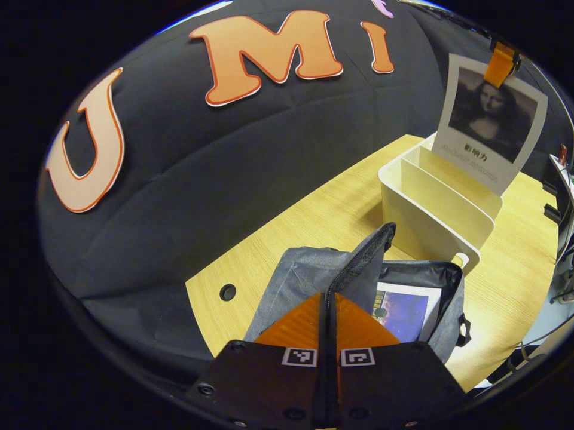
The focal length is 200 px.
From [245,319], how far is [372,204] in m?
0.48

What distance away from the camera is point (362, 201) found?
521mm

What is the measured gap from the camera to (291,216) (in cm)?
57.6

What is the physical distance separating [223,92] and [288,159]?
0.26 meters

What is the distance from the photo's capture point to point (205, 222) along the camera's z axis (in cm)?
46.3

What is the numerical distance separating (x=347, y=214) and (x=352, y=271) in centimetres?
38.4

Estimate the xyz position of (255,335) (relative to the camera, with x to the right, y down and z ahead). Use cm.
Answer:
(-7.7, 27.2, 30.9)

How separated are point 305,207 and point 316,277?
275 mm

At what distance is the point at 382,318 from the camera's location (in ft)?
0.83

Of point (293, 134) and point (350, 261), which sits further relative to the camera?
point (293, 134)

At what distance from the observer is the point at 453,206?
259 mm

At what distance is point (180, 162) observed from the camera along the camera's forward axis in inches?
13.42

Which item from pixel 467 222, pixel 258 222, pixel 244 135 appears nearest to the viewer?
pixel 467 222

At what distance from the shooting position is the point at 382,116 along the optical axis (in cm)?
56.6

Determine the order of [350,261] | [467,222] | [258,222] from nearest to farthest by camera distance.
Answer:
[350,261]
[467,222]
[258,222]

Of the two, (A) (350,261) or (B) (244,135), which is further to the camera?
(B) (244,135)

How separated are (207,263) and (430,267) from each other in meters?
0.58

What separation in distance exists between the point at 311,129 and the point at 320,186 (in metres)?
0.23

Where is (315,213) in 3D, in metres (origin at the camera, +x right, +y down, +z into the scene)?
(0.084, -0.005, 0.550)

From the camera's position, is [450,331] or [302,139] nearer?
[450,331]

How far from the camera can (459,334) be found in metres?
0.16

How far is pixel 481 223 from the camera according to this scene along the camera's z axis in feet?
0.68

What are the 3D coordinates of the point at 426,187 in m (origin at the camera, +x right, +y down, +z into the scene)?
(0.271, -0.065, 0.301)
